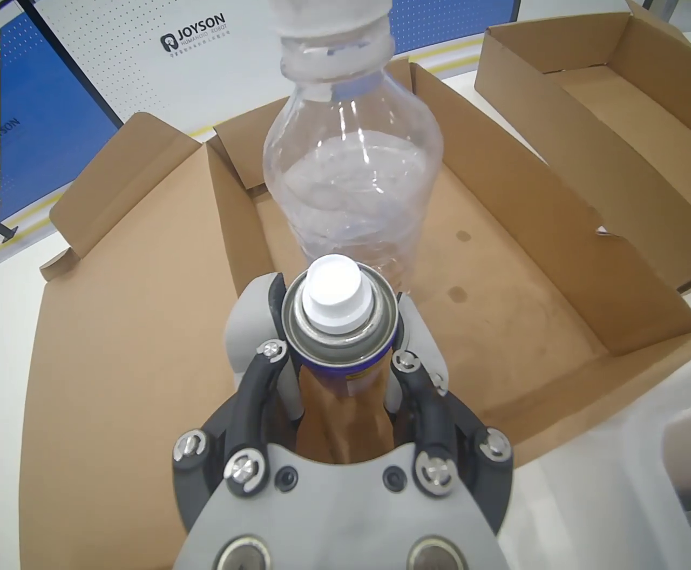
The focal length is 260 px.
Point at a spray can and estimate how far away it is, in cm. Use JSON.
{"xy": [336, 324], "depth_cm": 9.4}
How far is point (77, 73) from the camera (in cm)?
135.9
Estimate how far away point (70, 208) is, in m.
0.233
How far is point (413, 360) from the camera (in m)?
0.094
